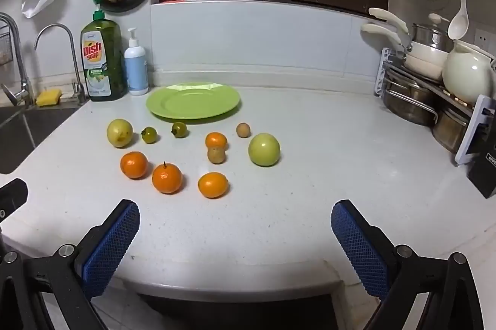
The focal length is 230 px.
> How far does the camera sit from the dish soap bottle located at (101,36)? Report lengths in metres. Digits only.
0.480
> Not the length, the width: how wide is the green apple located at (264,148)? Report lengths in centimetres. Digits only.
4.7
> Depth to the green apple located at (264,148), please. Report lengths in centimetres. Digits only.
33.6
